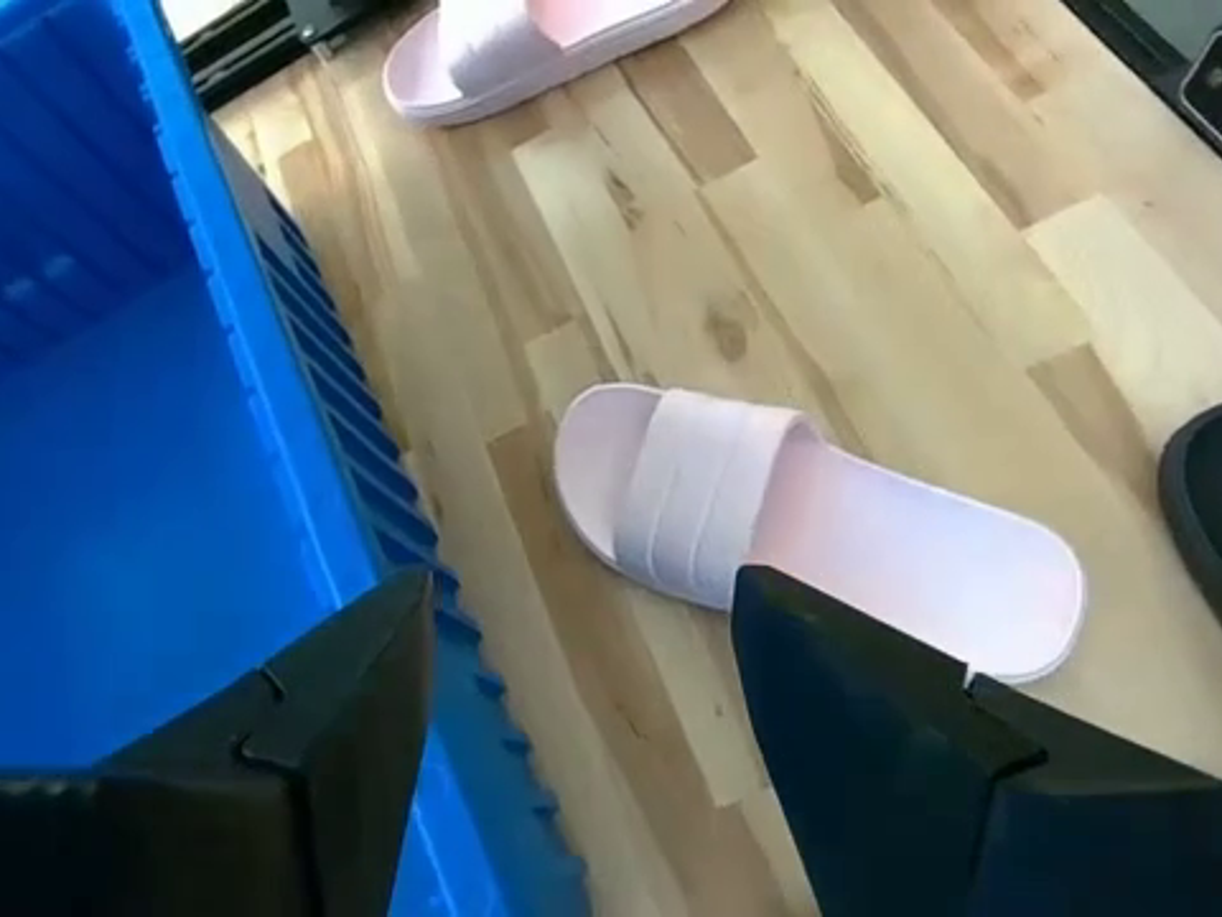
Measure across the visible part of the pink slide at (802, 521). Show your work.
Physical span ≈ 23.9 cm
Edge pixels: (556, 460), (1083, 591)
Span in the image = √((1083 − 556)² + (591 − 460)²) = 543 px
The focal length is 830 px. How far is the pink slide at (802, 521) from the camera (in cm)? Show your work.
Distance from the camera = focal length × physical span ÷ span in the image = 830 × 23.9 ÷ 543 = 36.5 cm
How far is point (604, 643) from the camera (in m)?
0.425
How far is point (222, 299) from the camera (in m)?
0.325
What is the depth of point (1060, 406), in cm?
39.1
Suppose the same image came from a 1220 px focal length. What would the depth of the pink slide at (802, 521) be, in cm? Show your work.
Distance from the camera = focal length × physical span ÷ span in the image = 1220 × 23.9 ÷ 543 = 53.7 cm
